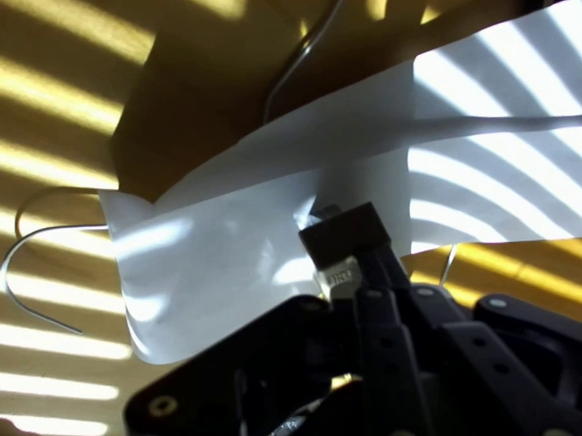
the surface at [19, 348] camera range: 22 cm
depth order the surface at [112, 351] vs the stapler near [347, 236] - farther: the surface at [112, 351]
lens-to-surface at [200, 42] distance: 18 cm
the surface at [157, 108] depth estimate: 18 cm
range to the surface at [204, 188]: 17 cm
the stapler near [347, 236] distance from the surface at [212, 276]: 6 cm
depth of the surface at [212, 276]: 19 cm
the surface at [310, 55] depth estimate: 19 cm
